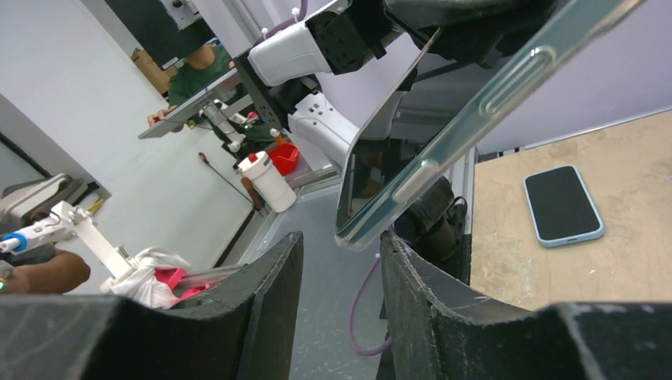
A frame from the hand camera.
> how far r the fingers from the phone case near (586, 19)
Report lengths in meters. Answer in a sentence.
The separation between the fingertips and the phone case near (586, 19) measures 0.113 m.
